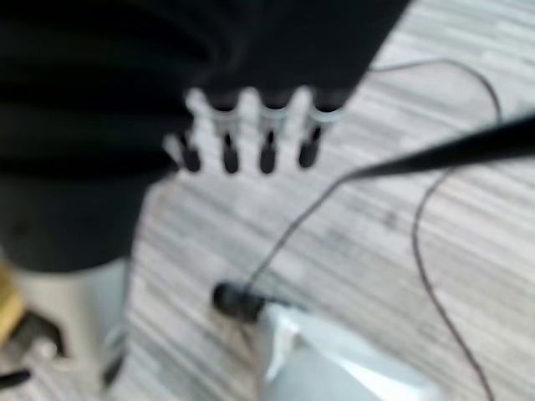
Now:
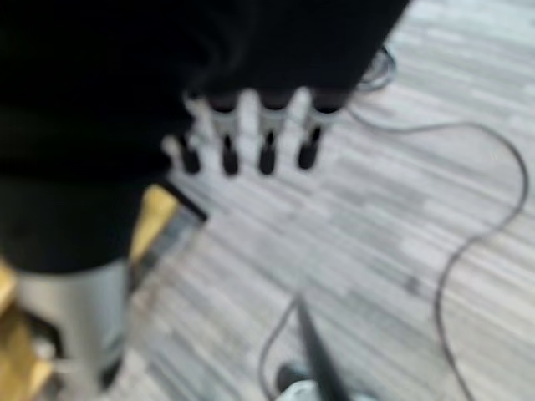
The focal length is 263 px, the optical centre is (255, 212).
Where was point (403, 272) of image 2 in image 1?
[381, 209]
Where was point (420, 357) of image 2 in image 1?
[399, 288]
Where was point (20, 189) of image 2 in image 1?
on the gripper
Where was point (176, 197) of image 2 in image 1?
hidden
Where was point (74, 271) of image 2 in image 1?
on the gripper
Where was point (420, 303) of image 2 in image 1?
[398, 237]
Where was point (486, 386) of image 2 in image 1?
[465, 310]
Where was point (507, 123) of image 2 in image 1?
[481, 59]
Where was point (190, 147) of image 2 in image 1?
on the gripper
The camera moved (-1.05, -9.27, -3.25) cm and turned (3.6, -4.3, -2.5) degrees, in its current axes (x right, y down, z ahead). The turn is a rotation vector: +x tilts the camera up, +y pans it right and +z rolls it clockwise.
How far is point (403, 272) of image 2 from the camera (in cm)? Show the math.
Match in image 1: (381, 209)
Lens distortion: small
Corrected for the turn = (381, 209) rotated by (-3.6, 4.3, 2.5) degrees = (406, 232)
Disparity in y = 232 - 272 = -40 px
Pixels from centre = 232 - 212 = 20 px
Depth = (focal length × move down - pixels from centre × move ahead) / disparity = (263 × (-9.27) - 20 × (-3.25)) / (-40) = (-2438.01 - (-65)) / (-40) = -2373.01 / (-40) = 59.3 cm
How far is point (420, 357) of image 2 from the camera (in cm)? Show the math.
Match in image 1: (399, 288)
Lens distortion: small
Corrected for the turn = (399, 288) rotated by (-3.6, 4.3, 2.5) degrees = (425, 317)
Disparity in y = 317 - 357 = -40 px
Pixels from centre = 317 - 212 = 105 px
Depth = (focal length × move down - pixels from centre × move ahead) / disparity = (263 × (-9.27) - 105 × (-3.25)) / (-40) = (-2438.01 - (-341.25)) / (-40) = -2096.76 / (-40) = 52.4 cm
